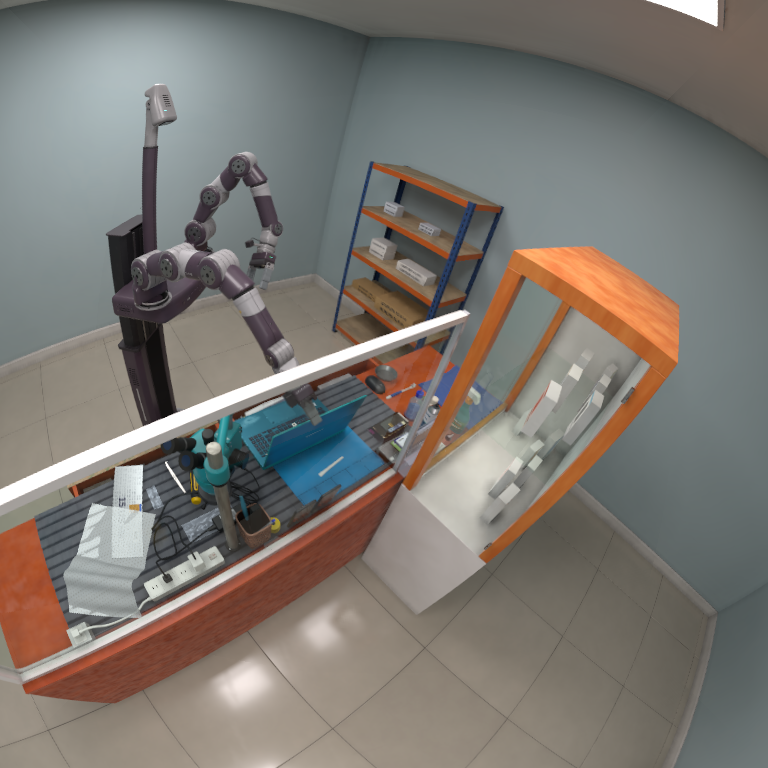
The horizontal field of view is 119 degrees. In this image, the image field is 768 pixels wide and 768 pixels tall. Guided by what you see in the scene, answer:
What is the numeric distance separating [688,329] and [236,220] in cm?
335.2

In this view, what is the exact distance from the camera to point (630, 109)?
4.345 feet

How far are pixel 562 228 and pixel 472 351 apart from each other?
160.6 centimetres

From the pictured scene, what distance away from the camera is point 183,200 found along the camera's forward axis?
226.6 centimetres

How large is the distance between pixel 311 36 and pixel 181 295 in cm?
256.2

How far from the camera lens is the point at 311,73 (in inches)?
86.13

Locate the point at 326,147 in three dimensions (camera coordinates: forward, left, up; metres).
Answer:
(2.816, 0.516, 2.123)

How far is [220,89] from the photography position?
72.68 inches

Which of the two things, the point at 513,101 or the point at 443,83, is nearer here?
the point at 513,101

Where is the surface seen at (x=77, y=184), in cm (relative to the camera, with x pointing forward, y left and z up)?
(157.6, 201.9, 131.4)

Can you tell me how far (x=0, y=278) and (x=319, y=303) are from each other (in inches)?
112.98

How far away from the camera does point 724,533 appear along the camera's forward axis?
1.60 m

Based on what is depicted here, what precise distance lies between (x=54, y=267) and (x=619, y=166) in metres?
3.69

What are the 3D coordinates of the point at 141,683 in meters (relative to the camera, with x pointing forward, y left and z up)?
(0.864, 0.937, -1.157)

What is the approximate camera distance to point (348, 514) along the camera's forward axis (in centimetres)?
114.6

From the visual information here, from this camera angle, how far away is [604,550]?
2.11 metres

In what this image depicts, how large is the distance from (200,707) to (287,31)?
13.379 feet

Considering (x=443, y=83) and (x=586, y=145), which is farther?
(x=443, y=83)

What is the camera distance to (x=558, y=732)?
3.739 ft

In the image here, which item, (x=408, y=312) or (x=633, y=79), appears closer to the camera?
(x=633, y=79)

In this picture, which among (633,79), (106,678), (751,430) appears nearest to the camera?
(106,678)

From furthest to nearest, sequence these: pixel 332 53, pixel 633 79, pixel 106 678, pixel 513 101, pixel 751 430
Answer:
pixel 332 53 → pixel 513 101 → pixel 751 430 → pixel 633 79 → pixel 106 678

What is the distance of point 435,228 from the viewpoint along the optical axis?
91.26 inches
